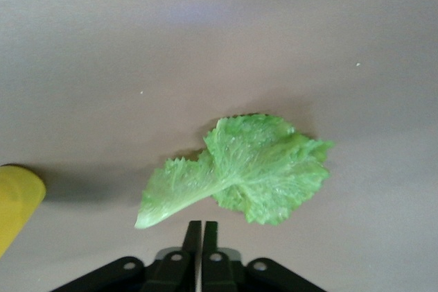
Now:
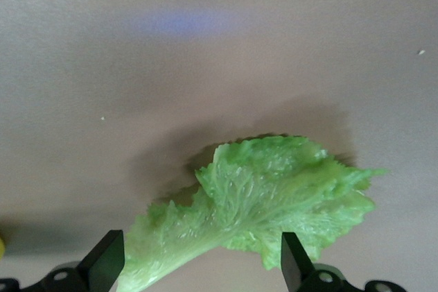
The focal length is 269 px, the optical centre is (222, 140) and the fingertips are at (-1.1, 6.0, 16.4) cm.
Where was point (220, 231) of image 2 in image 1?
[216, 183]
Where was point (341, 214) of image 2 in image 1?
[304, 178]
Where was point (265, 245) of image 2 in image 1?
[248, 199]
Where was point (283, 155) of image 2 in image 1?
[265, 130]
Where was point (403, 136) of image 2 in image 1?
[348, 125]
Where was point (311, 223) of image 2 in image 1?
[283, 186]
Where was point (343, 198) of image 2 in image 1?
[306, 165]
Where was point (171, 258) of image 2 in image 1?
[179, 200]
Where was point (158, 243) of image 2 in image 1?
[170, 189]
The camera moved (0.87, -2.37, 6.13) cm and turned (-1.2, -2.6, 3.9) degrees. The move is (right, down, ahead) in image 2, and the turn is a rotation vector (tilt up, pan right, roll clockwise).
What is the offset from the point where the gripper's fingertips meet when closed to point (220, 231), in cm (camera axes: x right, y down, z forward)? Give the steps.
Match in image 1: (216, 183)
Lens distortion: small
Corrected for the turn = (216, 183) rotated by (1.2, 2.6, -3.9) degrees = (231, 177)
Disparity in y = 177 - 231 = -54 px
Pixels from centre = 177 - 140 = 37 px
Depth = (focal length * move down - pixels from centre * move ahead) / disparity = (269 * (-2.37) - 37 * 6.13) / (-54) = (-637.53 - 226.81) / (-54) = -864.34 / (-54) = 16.0 cm
Right of the camera = (x - centre x) * depth / focal length = (220 - 222) * 16.0 / 269 = -0.1 cm
Down from the camera = (y - centre y) * depth / focal length = (231 - 140) * 16.0 / 269 = 5.4 cm
Offset = (right, down, depth) - fingertips = (-0.1, 5.4, 16.0) - (-1.1, 6.0, 16.4) = (1.0, -0.6, -0.4) cm
Between the fingers? yes
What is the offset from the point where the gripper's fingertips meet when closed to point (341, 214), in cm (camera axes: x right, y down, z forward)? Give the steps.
Match in image 1: (304, 178)
Lens distortion: small
Corrected for the turn = (304, 178) rotated by (1.2, 2.6, -3.9) degrees = (320, 167)
Disparity in y = 167 - 214 = -47 px
Pixels from centre = 167 - 140 = 27 px
Depth = (focal length * move down - pixels from centre * move ahead) / disparity = (269 * (-2.37) - 27 * 6.13) / (-47) = (-637.53 - 165.51) / (-47) = -803.04 / (-47) = 17.1 cm
Right of the camera = (x - centre x) * depth / focal length = (341 - 222) * 17.1 / 269 = 7.6 cm
Down from the camera = (y - centre y) * depth / focal length = (214 - 140) * 17.1 / 269 = 4.7 cm
Offset = (right, down, depth) - fingertips = (7.6, 4.7, 17.1) - (-1.1, 6.0, 16.4) = (8.7, -1.3, 0.7) cm
Between the fingers? no
